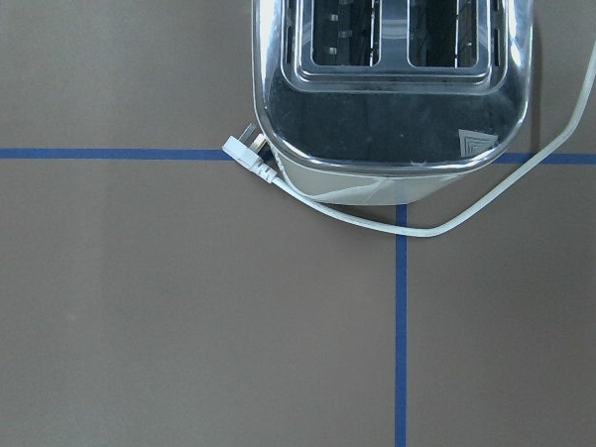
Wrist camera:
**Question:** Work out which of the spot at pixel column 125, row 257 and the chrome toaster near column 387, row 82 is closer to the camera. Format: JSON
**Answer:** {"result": "chrome toaster near column 387, row 82"}

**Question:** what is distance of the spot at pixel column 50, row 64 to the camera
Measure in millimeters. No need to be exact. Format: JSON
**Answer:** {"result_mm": 452}

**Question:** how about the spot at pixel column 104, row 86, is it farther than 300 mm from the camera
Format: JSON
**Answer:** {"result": true}

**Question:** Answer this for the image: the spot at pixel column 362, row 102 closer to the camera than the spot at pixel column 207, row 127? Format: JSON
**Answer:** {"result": true}

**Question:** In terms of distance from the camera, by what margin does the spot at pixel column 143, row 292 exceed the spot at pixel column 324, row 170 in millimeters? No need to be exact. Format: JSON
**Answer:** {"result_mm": 174}

